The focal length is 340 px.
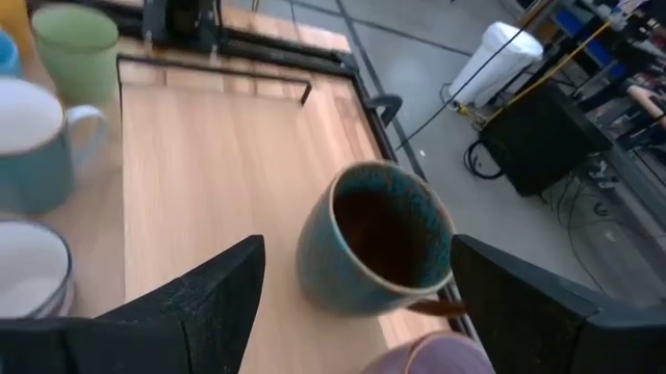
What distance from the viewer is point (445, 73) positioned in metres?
3.06

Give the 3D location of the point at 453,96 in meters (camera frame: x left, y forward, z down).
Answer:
(-0.965, 2.679, -0.745)

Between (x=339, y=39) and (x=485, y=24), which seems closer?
(x=339, y=39)

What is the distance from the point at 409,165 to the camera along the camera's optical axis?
2.09 metres

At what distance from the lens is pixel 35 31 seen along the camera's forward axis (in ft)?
1.24

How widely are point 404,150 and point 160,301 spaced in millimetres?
2175

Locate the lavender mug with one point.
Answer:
(437, 359)

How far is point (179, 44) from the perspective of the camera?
0.59m

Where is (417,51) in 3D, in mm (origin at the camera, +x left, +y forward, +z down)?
(-788, 3083, -1267)

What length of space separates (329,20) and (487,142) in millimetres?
1584

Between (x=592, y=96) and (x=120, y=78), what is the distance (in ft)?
10.46

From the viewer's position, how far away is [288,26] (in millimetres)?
806

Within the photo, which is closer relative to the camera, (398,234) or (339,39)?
(398,234)

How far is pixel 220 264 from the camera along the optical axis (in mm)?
82

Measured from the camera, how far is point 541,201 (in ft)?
8.13

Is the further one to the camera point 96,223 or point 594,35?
point 594,35

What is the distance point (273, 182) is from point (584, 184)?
307.4 centimetres

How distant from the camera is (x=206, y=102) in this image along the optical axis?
36.7 cm

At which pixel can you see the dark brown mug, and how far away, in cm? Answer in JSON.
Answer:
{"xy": [379, 237], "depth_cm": 29.2}
